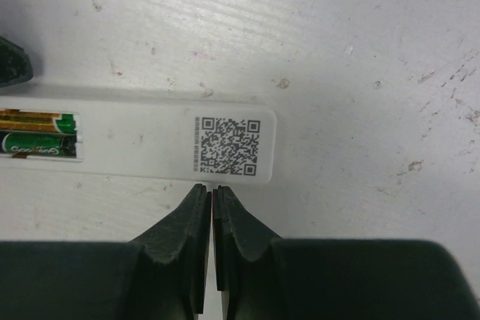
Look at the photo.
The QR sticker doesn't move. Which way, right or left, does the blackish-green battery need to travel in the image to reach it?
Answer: right
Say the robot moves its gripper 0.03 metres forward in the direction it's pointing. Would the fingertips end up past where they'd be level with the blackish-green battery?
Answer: yep
